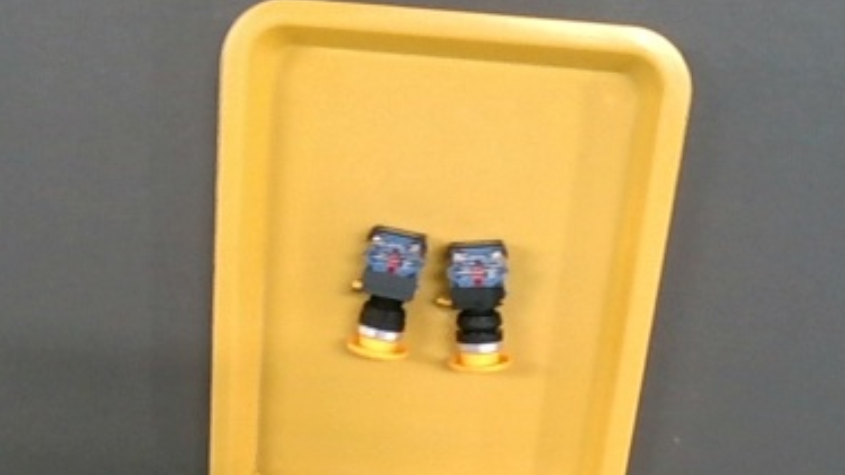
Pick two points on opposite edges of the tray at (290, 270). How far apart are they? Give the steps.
Physical size ≈ 26.8 cm
Opposite edges: (214, 264), (655, 302)
Apparent size = sqrt((655 - 214)^2 + (302 - 264)^2) = 443 px
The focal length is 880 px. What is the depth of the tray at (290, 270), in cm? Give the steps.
Distance from the camera = focal length * physical size / apparent size = 880 * 26.8 / 443 = 53.2 cm
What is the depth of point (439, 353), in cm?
56.9
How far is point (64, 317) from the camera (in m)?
0.59
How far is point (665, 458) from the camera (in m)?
0.57
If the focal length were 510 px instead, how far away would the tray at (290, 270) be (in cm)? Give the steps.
Distance from the camera = focal length * physical size / apparent size = 510 * 26.8 / 443 = 30.9 cm
